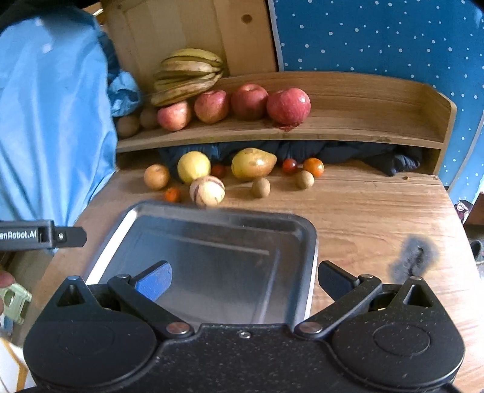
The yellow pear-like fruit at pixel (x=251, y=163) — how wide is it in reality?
Somewhere near 4.6 cm.

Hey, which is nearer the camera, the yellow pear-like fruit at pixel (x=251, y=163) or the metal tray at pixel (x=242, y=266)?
Should be the metal tray.

